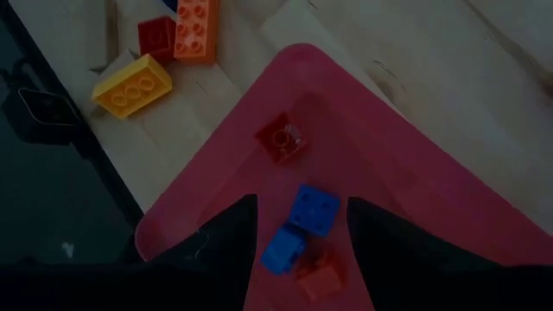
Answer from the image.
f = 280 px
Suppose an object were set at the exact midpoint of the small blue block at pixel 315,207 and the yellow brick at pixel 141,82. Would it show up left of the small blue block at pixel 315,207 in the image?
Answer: yes
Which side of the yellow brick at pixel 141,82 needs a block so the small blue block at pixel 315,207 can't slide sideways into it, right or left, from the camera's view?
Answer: right
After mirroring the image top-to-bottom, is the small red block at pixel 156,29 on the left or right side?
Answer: left
